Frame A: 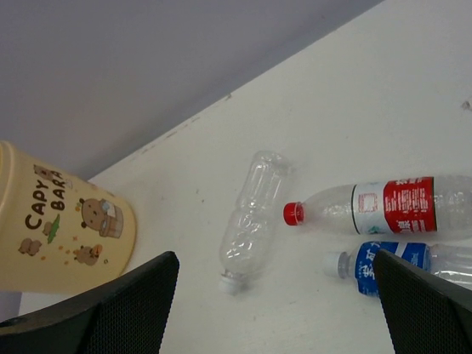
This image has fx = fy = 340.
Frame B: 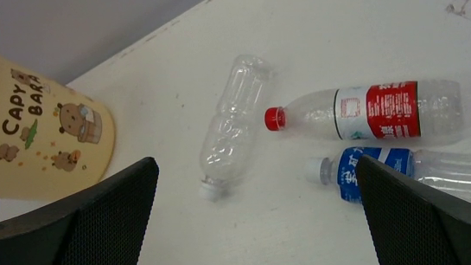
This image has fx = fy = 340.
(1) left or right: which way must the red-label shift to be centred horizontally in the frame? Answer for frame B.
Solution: left
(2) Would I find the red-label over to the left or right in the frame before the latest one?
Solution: right
